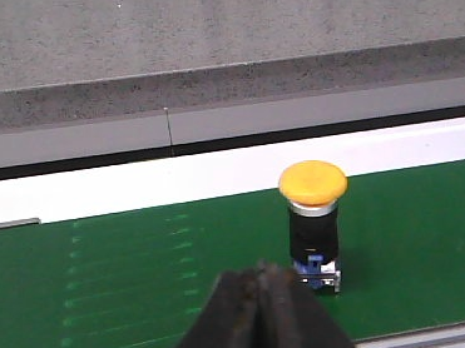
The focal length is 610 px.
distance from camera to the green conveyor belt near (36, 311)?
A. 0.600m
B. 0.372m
B

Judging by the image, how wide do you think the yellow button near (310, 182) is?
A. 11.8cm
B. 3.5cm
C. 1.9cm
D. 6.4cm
B

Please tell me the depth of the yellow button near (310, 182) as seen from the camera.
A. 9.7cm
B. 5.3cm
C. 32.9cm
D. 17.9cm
C

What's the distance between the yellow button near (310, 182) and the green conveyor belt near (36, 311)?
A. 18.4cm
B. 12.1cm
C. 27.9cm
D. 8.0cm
A

